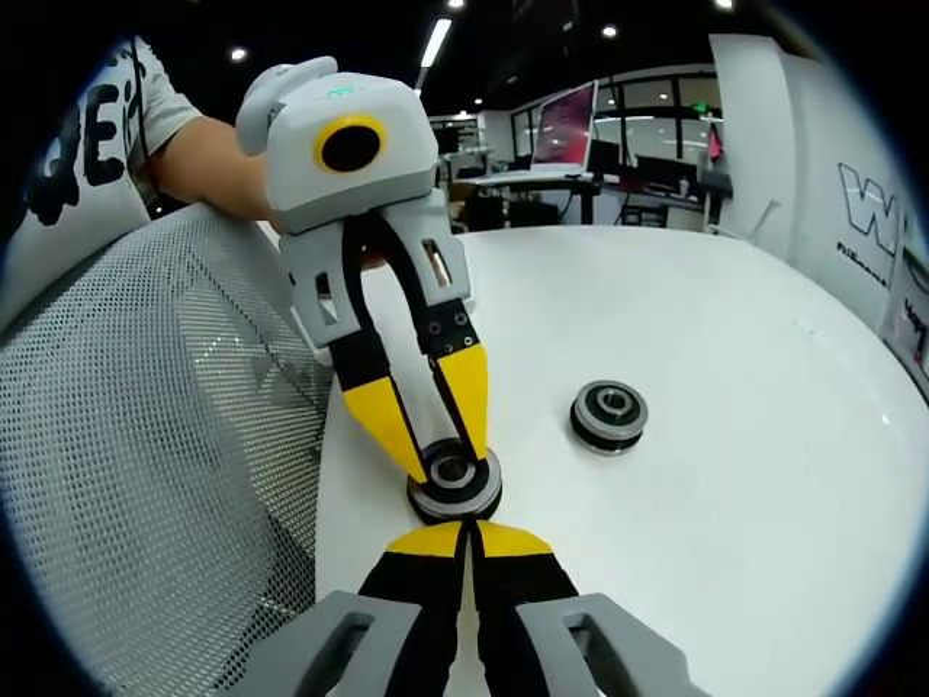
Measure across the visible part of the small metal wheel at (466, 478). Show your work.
Actual size ≈ 4.1 cm
Edges: (407, 485), (500, 475)
Size in the image = √((500 - 407)² + (485 - 475)²) = 94 px
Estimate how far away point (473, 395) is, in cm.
12.7
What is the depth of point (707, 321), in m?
0.250
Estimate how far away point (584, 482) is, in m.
0.137
